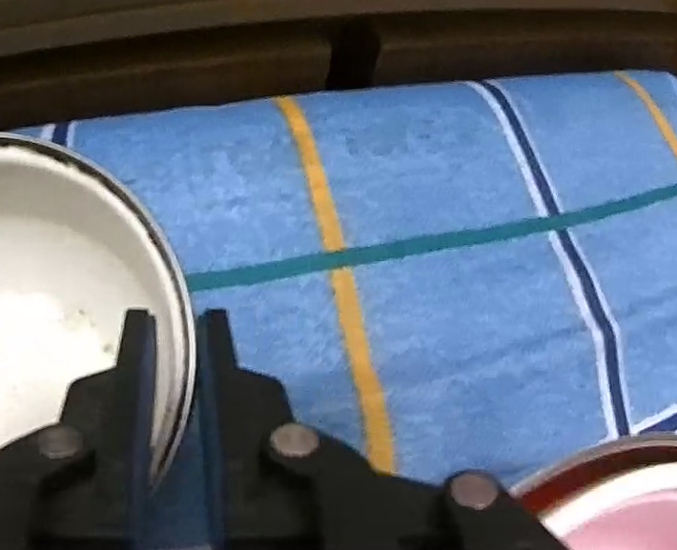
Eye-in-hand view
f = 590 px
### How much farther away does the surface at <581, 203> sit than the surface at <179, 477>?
0.058 m.

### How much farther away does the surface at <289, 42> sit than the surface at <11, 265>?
0.056 m.

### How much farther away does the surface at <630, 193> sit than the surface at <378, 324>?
0.039 m.

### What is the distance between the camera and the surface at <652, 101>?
0.225 m.

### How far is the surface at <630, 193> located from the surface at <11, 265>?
0.210 m.

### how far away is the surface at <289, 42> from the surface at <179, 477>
0.147 m.

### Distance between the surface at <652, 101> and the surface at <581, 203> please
0.079 m.

